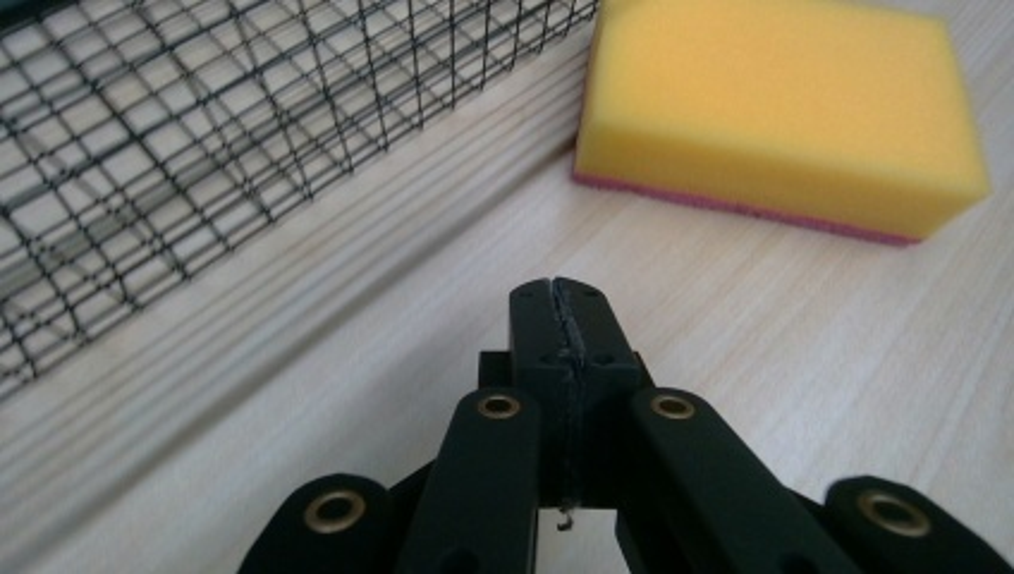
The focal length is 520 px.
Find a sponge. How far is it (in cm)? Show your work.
Position in the image: (778, 108)
Endpoints: (589, 73), (978, 141)
Size in pixels = sqrt((978 - 589)**2 + (141 - 73)**2) = 395 px
Physical size ~ 11.1 cm
Depth = focal length * physical size / size in pixels = 520 * 11.1 / 395 = 14.6 cm
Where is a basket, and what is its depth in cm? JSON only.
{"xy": [237, 132], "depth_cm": 16.0}
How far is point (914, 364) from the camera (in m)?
0.146
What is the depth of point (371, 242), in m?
0.148
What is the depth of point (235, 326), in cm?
13.5
